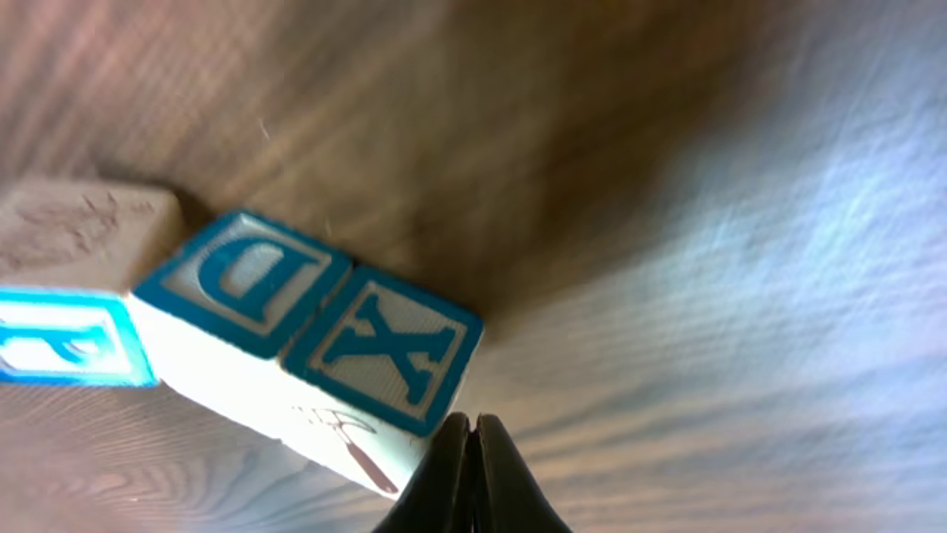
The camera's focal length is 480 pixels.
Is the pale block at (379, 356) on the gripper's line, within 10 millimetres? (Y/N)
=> N.
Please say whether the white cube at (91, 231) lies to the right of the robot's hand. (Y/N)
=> N.
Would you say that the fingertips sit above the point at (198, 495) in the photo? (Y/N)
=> Y.
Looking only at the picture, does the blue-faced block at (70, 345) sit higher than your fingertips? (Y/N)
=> Y.
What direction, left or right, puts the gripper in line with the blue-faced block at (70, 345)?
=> Pretty sure it's left.
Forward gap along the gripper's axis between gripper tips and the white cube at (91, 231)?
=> Approximately 0.02 metres.
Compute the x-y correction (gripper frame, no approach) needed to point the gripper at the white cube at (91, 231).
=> Move 0.08 metres to the left and 0.04 metres up.
